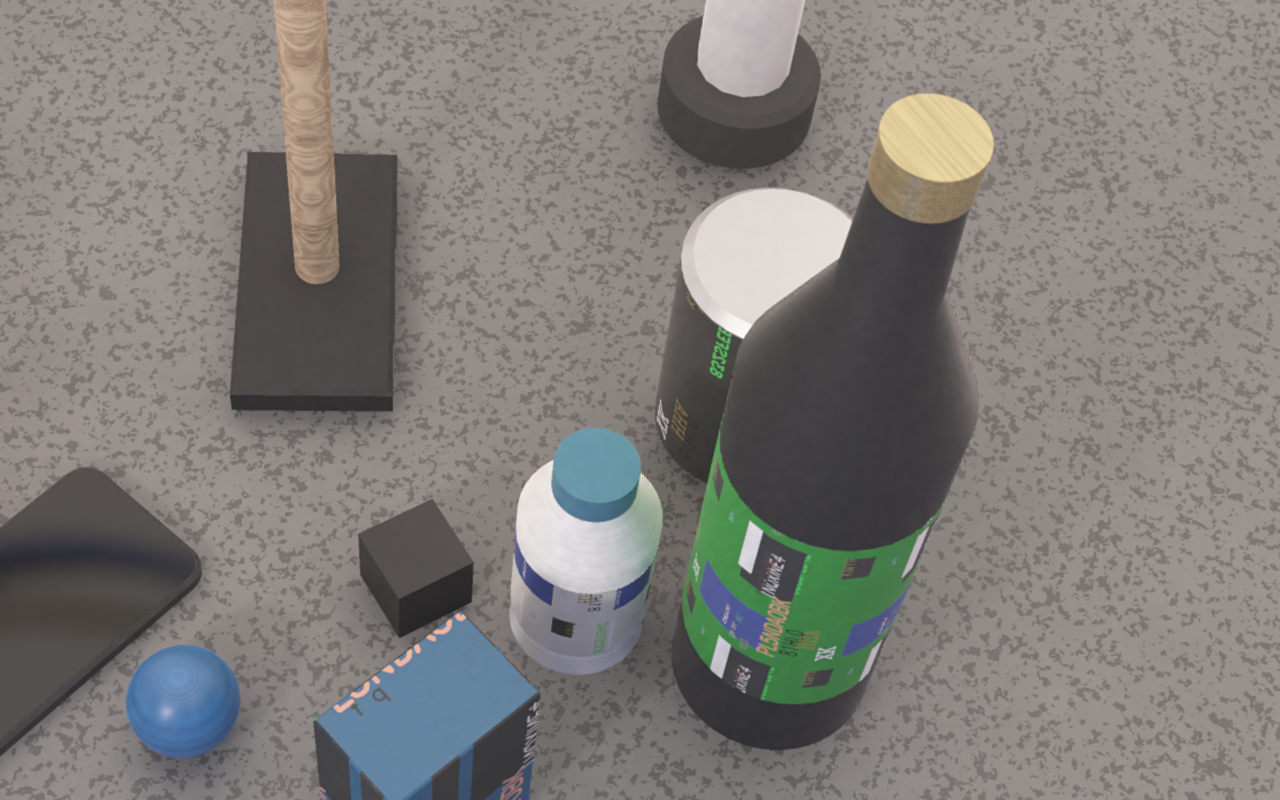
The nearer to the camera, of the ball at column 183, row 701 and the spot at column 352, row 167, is the ball at column 183, row 701.
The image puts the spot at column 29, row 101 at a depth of 35.3 inches.
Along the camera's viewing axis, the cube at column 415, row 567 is 29.5 inches out.
